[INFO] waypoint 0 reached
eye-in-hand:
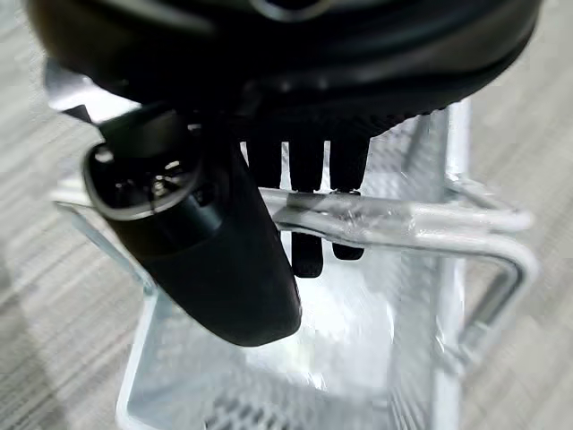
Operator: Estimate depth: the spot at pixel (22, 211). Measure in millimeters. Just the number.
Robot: 876
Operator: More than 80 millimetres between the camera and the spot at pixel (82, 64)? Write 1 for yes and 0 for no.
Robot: 0
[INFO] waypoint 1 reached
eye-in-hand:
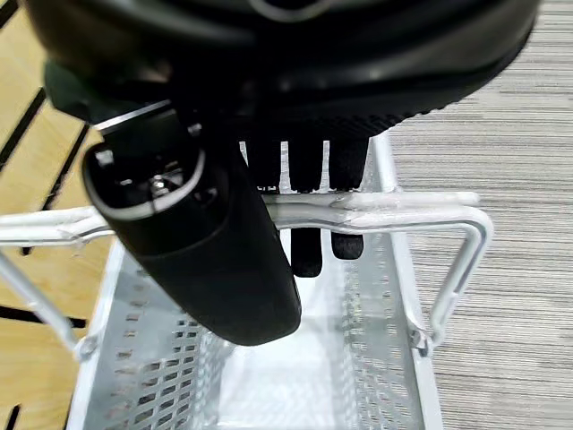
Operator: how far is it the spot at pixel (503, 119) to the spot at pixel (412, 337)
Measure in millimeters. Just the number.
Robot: 857
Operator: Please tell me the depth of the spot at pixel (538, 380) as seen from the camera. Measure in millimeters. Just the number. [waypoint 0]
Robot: 481
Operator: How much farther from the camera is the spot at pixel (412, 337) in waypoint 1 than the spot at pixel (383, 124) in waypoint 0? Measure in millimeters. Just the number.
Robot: 123
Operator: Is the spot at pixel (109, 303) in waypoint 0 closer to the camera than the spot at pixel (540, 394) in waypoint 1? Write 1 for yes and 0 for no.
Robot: 0
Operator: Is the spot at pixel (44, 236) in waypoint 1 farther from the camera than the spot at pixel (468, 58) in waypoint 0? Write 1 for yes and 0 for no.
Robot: 1
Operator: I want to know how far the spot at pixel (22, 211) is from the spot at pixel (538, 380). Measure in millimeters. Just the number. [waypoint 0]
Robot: 1417
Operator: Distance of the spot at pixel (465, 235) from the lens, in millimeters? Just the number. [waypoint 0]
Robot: 88
